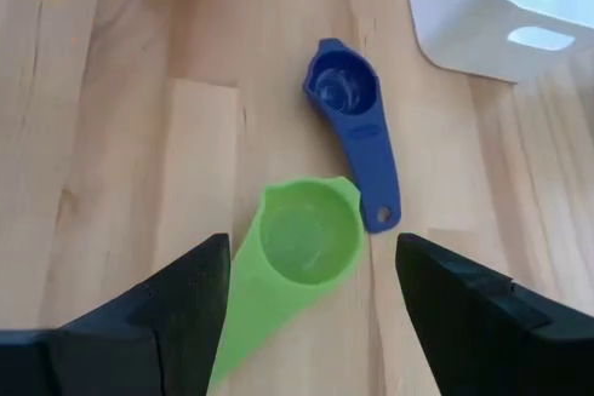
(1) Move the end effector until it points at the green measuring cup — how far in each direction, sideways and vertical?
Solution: left 0.1 cm, down 6.7 cm
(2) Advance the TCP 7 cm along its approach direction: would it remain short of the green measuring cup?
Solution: yes
